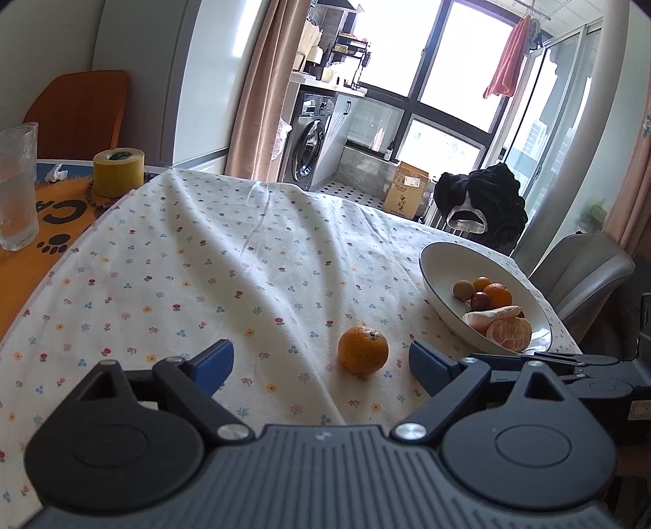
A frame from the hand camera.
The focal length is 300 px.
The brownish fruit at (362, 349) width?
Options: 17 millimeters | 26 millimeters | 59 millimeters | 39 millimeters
39 millimeters

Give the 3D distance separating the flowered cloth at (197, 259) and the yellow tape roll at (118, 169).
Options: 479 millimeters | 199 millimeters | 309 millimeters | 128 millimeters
199 millimeters

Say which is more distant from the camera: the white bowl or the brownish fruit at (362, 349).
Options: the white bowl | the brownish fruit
the white bowl

